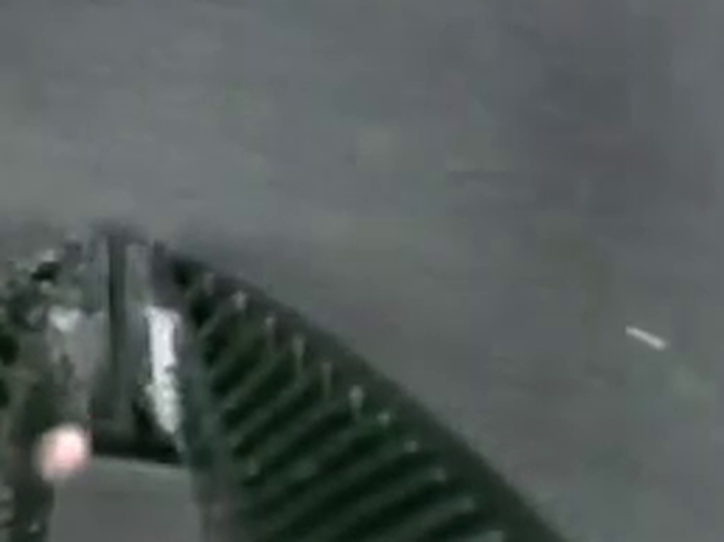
Distance of the surface at (571, 394) from the lens in centimeters? 15.3 cm
Tell me the distance from the camera to the surface at (484, 212). [centimeters] 13.7 cm
From where this photo was taken, how far away is the surface at (697, 363) in centimeters? 15.2 cm
Let me know the depth of the surface at (388, 240). [centimeters] 13.8 cm
